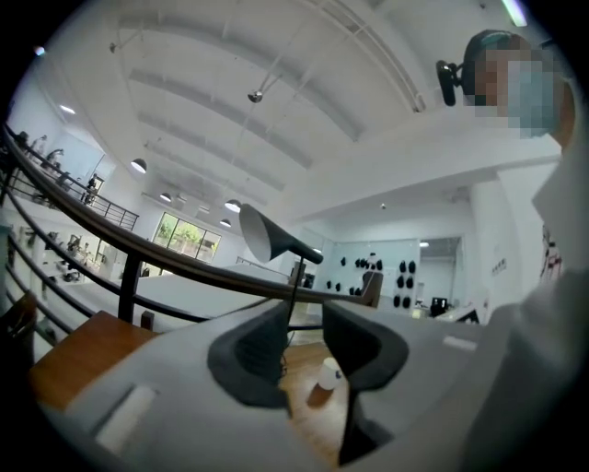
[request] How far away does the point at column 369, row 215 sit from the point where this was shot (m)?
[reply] About 3.697 m from the camera.
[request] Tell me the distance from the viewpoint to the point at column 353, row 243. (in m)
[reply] Approximately 3.854 m.
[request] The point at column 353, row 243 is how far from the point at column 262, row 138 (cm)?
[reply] Somewhere around 363.4 cm.
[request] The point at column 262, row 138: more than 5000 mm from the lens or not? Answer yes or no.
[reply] no
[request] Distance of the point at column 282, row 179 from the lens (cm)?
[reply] Roughly 424.8 cm from the viewpoint.
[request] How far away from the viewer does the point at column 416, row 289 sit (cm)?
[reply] 211.3 cm or so.
